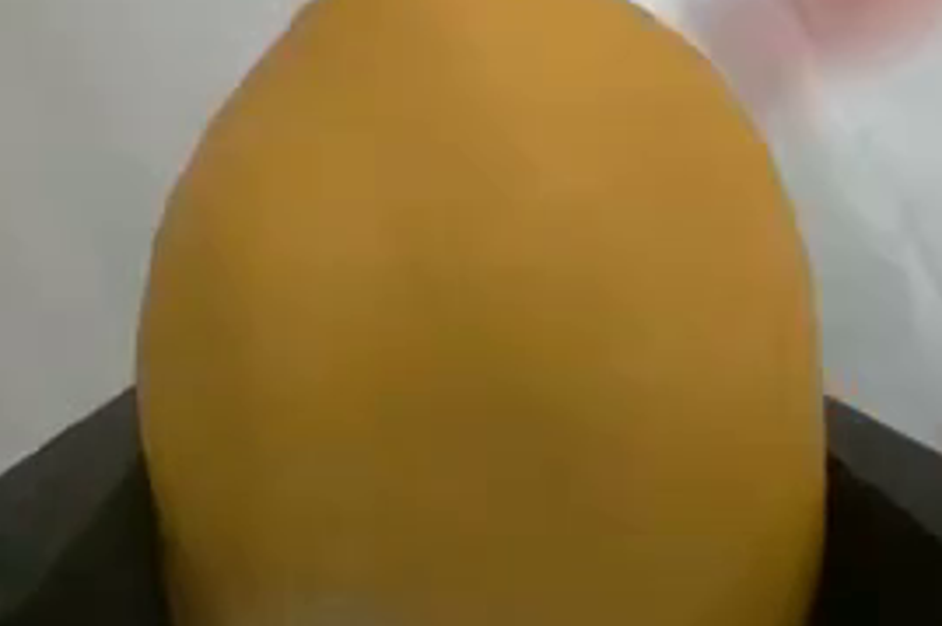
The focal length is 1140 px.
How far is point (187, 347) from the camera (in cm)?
7.9
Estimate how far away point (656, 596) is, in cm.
7.3
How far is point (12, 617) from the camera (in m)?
0.061
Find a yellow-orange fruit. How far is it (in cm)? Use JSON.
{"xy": [474, 372], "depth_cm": 6.9}
